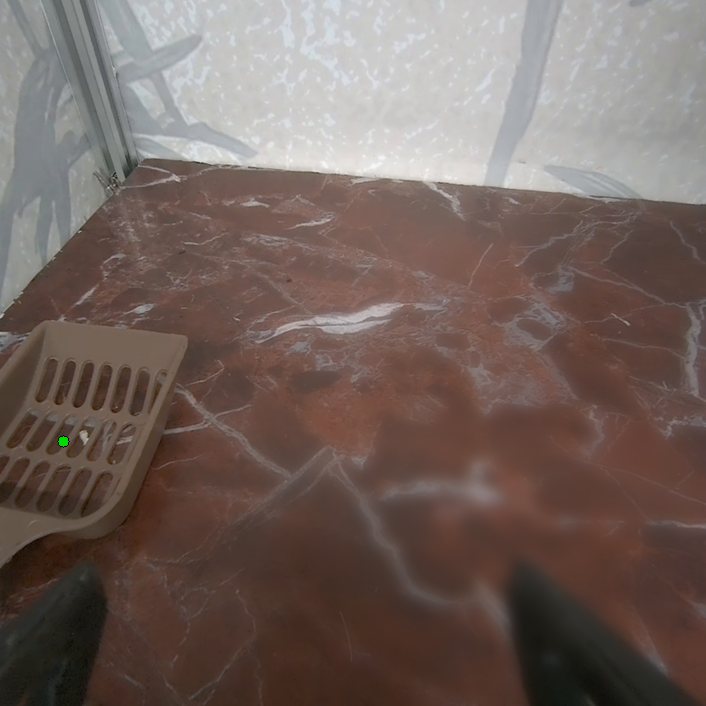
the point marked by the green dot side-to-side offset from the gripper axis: left 5 in
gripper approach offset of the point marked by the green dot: 4 in
